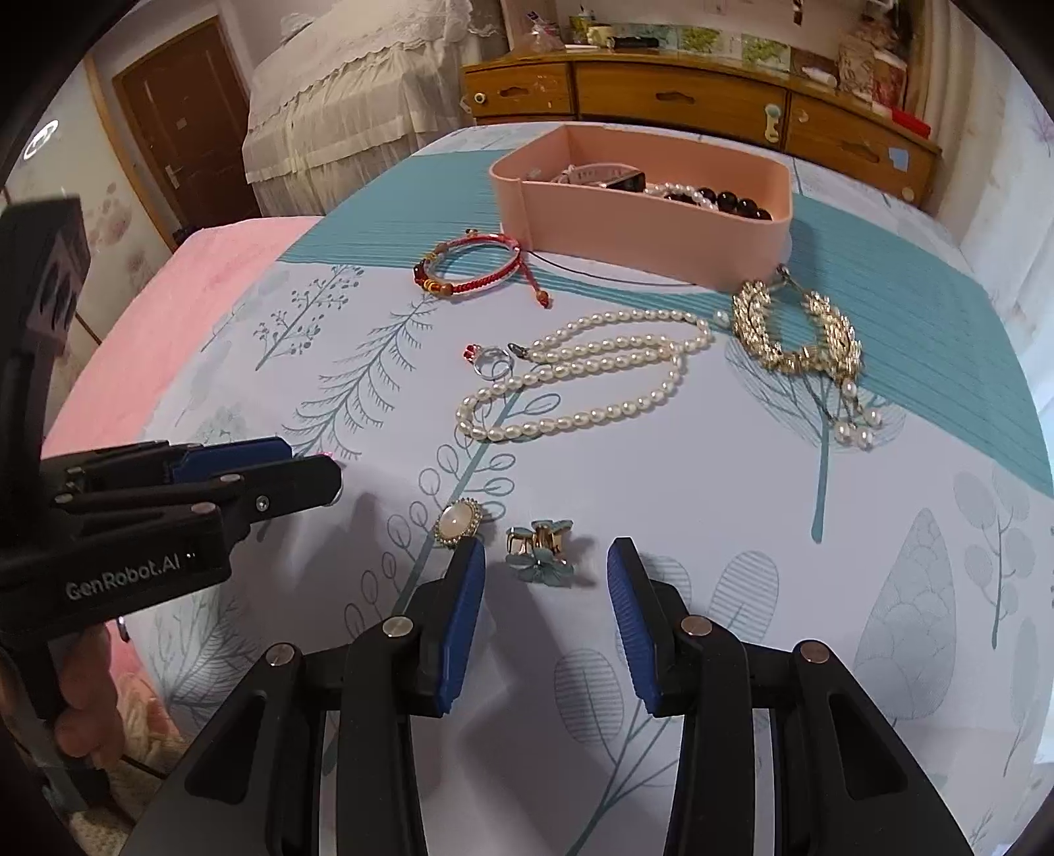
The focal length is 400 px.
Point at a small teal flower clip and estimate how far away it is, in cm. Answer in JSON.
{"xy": [541, 550], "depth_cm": 12.3}
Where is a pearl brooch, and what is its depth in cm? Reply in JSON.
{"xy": [459, 521], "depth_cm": 13.7}
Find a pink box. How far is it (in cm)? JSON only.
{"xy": [659, 223], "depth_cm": 17.0}
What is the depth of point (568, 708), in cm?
10.7
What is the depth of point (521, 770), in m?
0.098
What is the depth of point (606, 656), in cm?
11.4
